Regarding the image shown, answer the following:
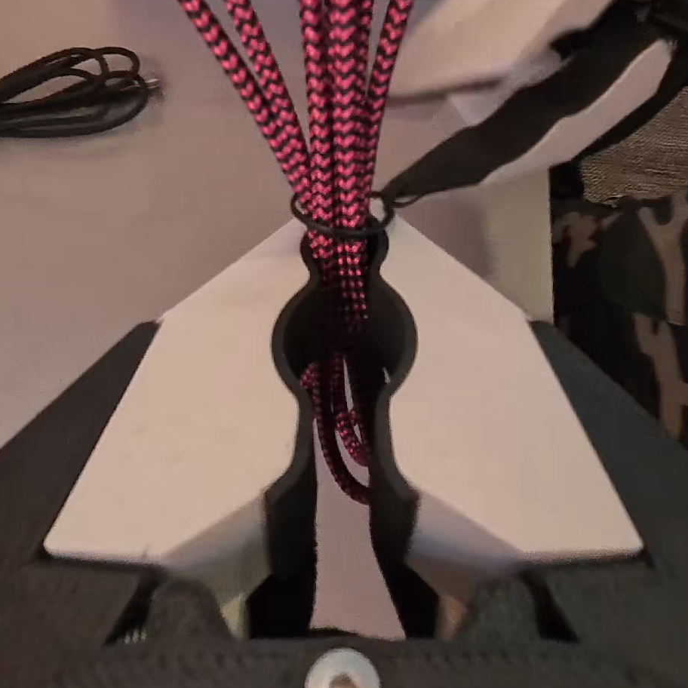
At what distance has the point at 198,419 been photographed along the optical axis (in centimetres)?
8.0

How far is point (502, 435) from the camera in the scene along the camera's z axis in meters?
0.08

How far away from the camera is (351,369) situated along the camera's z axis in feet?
0.45

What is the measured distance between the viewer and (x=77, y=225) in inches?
12.87

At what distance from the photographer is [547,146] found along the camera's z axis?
0.15m

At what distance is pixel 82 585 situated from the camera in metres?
0.06

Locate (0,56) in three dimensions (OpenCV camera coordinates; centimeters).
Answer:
(-19.9, -16.9, 33.2)

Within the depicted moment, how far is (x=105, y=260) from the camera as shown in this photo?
32.7 cm

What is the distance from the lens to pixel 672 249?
0.43 meters

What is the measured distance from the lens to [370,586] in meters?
0.32

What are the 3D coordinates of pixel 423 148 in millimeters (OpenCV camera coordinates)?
(47, -121, 354)
